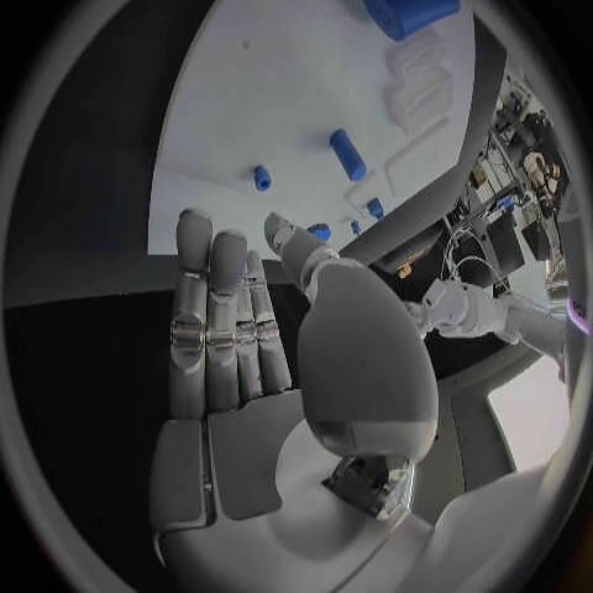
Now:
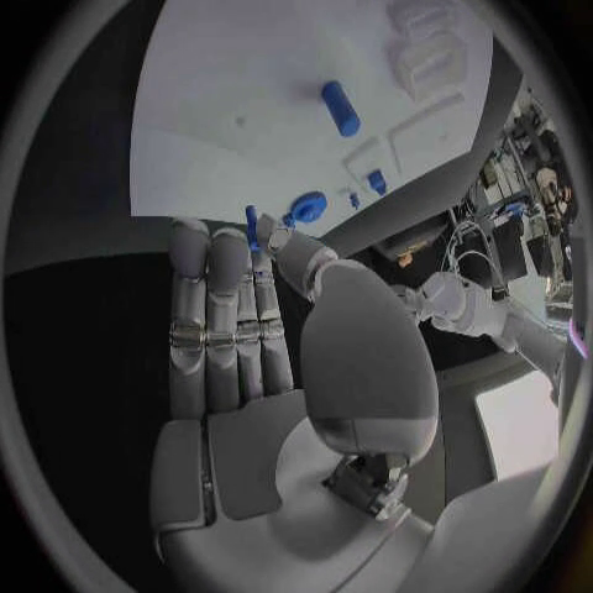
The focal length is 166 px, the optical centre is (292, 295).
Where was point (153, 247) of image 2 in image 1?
[168, 285]
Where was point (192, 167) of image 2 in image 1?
[211, 211]
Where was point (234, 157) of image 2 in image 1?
[250, 201]
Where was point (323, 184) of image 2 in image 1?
[327, 217]
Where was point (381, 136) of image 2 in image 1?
[378, 168]
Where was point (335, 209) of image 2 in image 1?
[338, 237]
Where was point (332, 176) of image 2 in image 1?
[336, 208]
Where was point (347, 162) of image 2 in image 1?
[349, 195]
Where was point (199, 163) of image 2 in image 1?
[218, 208]
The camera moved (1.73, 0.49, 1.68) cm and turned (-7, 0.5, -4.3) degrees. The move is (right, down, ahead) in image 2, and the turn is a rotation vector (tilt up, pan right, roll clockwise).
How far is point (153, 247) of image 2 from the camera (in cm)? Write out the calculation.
Same point in image 1: (168, 285)
Lens distortion: too large to triangulate
Estimated depth ≈ 20.6 cm
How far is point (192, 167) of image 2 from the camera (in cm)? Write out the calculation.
Same point in image 1: (211, 211)
Lens distortion: too large to triangulate
Estimated depth ≈ 12.1 cm
